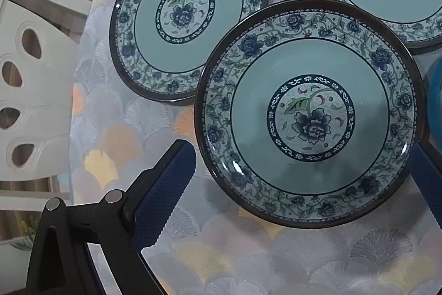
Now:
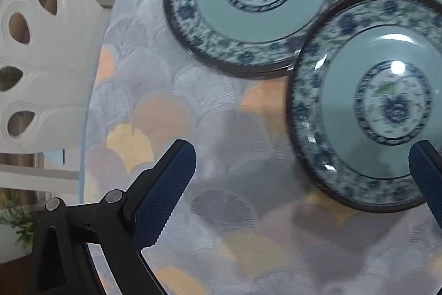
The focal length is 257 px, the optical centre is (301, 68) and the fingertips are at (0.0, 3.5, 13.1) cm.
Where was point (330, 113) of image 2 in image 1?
[242, 134]
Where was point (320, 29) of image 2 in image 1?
[222, 56]
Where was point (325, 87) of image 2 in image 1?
[234, 109]
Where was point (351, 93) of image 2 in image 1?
[262, 113]
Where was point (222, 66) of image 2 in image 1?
[155, 96]
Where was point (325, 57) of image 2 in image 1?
[231, 81]
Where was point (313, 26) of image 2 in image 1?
[215, 53]
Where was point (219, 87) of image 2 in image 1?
[157, 113]
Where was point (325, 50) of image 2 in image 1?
[230, 74]
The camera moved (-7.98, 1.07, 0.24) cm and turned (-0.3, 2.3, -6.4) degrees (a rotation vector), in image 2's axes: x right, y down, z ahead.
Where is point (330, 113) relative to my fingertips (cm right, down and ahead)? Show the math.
Same point in image 1: (242, 134)
Lens distortion: small
Corrected for the turn = (242, 134) rotated by (0.3, -2.3, 6.4) degrees = (224, 126)
Disparity in x = 224 - 330 = -106 px
Pixels from centre = 224 - 301 = -77 px
Depth = (focal length * move right - pixels from centre * move ahead) / disparity = (257 * (-7.98) - (-77) * 0.24) / (-106) = (-2050.86 - (-18.48)) / (-106) = -2032.38 / (-106) = 19.2 cm
Right of the camera = (x - centre x) * depth / focal length = (330 - 301) * 19.2 / 257 = 2.2 cm
Down from the camera = (y - centre y) * depth / focal length = (113 - 68) * 19.2 / 257 = 3.4 cm
Offset = (right, down, depth) - fingertips = (2.2, 3.4, 19.2) - (0.0, 3.5, 13.1) = (2.2, -0.1, 6.1) cm
If I closed now, would that point be between the fingertips? no
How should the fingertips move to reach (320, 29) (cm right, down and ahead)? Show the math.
Same point in image 1: (222, 56)
Lens distortion: small
Corrected for the turn = (222, 56) rotated by (0.3, -2.3, 6.4) degrees = (212, 45)
Disparity in x = 212 - 320 = -108 px
Pixels from centre = 212 - 301 = -89 px
Depth = (focal length * move right - pixels from centre * move ahead) / disparity = (257 * (-7.98) - (-89) * 0.24) / (-108) = (-2050.86 - (-21.36)) / (-108) = -2029.5 / (-108) = 18.8 cm
Right of the camera = (x - centre x) * depth / focal length = (320 - 301) * 18.8 / 257 = 1.4 cm
Down from the camera = (y - centre y) * depth / focal length = (29 - 68) * 18.8 / 257 = -2.9 cm
Offset = (right, down, depth) - fingertips = (1.4, -2.9, 18.8) - (0.0, 3.5, 13.1) = (1.4, -6.4, 5.7) cm
If I closed now, would that point be between the fingertips? no
